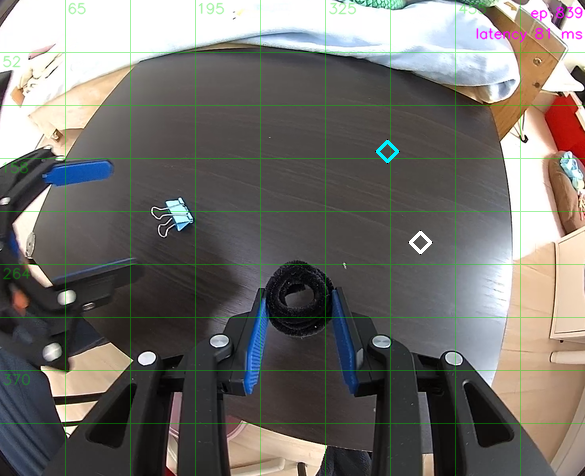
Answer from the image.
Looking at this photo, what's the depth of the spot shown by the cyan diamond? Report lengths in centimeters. Relative to the camera, the spot shown by the cyan diamond sits at a depth of 19.4 centimeters.
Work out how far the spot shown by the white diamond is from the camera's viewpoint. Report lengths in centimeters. The depth at the spot shown by the white diamond is 16.7 centimeters.
